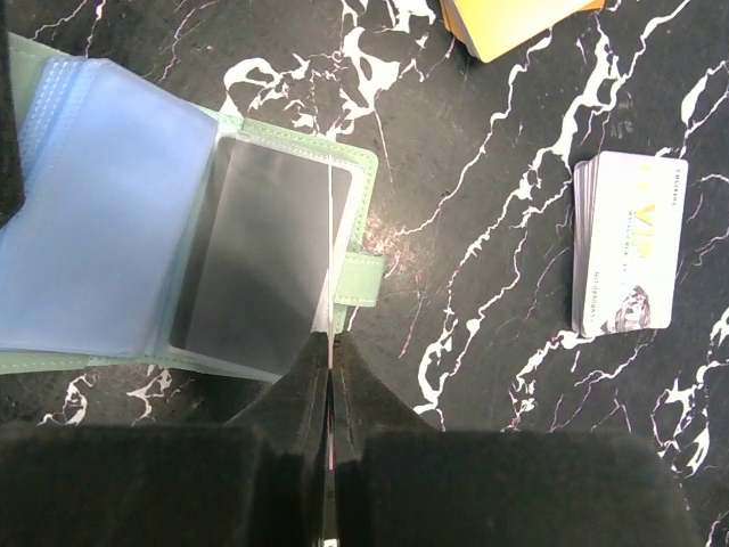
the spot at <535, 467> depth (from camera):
1.3 inches.
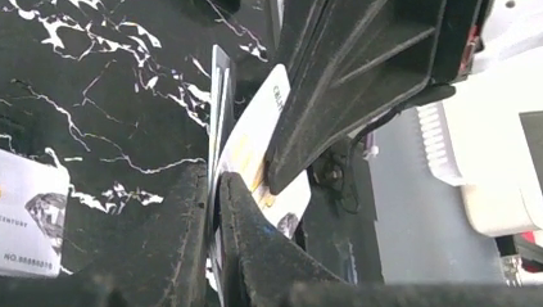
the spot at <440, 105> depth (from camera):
28.9 inches.
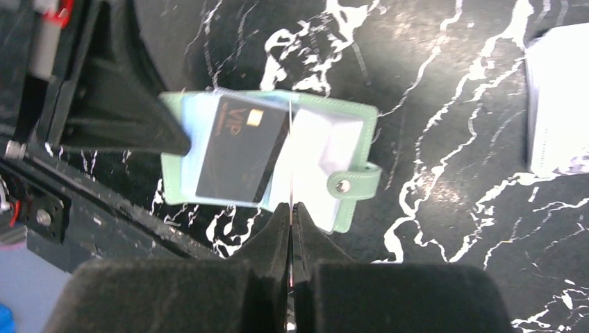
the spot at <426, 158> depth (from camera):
8.6 inches.
